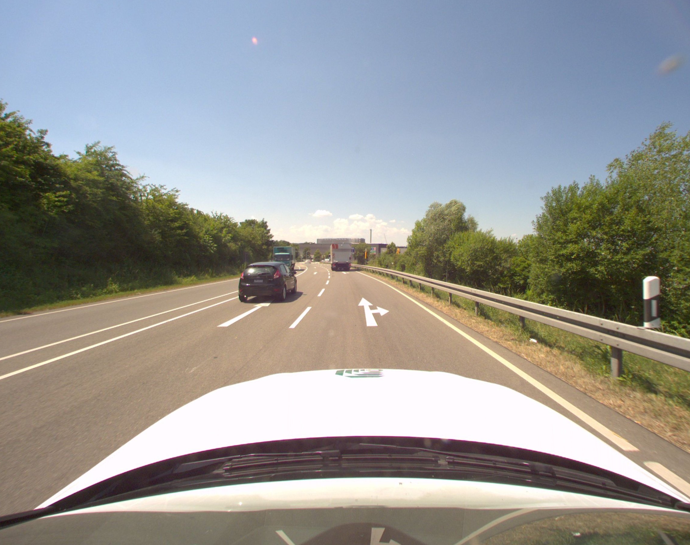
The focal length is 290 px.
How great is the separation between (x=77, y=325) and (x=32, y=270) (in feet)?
31.4

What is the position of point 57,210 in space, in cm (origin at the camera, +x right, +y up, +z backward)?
(-1357, 292, -1431)

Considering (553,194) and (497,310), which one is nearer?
(497,310)

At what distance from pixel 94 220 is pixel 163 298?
8.95 meters

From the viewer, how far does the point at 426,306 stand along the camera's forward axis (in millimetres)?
9553

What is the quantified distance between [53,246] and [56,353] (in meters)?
13.0

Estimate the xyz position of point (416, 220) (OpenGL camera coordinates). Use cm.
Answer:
(1032, 729, -4089)

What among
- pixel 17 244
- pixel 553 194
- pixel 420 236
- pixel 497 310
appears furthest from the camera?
pixel 420 236

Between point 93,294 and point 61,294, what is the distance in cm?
134

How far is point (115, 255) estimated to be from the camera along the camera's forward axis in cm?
1836

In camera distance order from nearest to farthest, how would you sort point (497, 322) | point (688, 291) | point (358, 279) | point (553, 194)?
point (497, 322), point (688, 291), point (553, 194), point (358, 279)

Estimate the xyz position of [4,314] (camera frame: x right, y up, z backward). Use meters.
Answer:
(-9.78, -1.19, -8.91)

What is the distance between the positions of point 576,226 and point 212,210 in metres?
41.0

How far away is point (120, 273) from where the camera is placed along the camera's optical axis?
57.2 ft

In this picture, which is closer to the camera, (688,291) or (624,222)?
(688,291)

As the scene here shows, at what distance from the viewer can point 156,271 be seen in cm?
2134

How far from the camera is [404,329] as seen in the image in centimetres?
645

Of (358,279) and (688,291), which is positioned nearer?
(688,291)

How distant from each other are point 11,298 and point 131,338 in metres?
9.00

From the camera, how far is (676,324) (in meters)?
11.9

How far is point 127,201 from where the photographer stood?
65.1 feet

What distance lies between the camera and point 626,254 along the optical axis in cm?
1262

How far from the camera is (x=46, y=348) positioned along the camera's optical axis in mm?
5508
